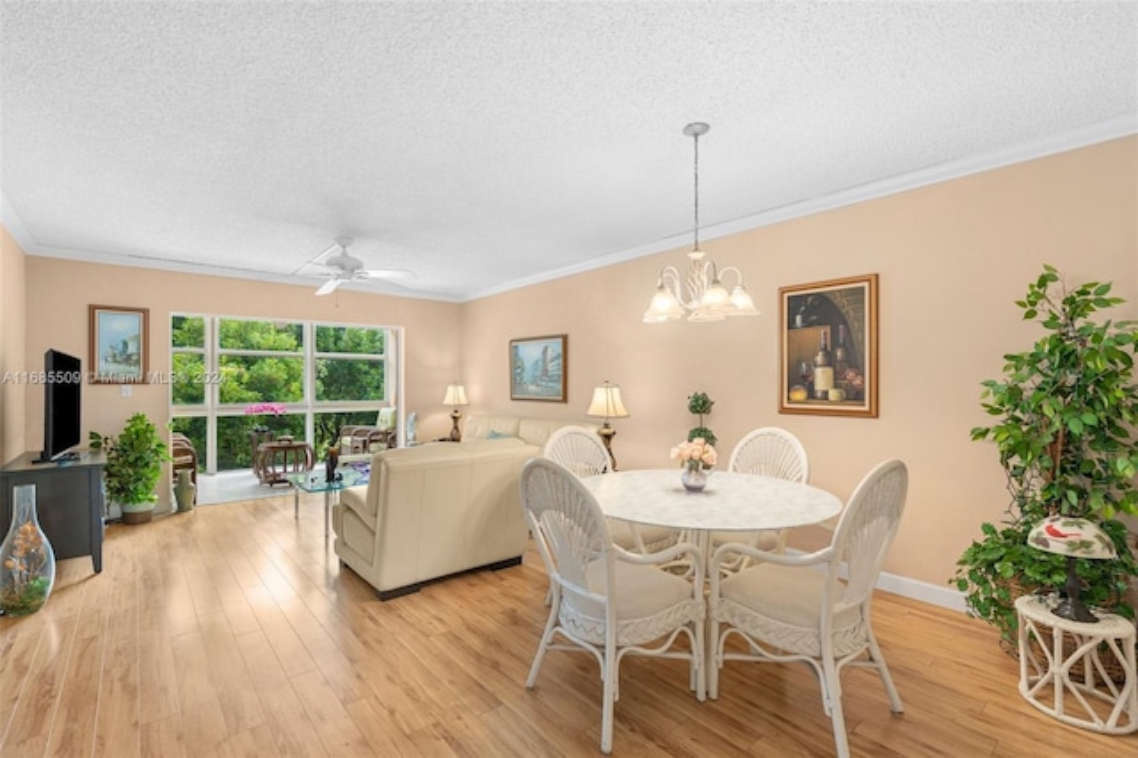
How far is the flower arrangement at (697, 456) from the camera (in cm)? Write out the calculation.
Endpoints: (670, 454), (717, 454)
Actual size ≈ 22.9 cm
Size in the image = 717 − 670 = 47 px
Focal length ≈ 530 px
Depth = focal length × actual size / size in the image = 530 × 22.9 / 47 = 258.2 cm
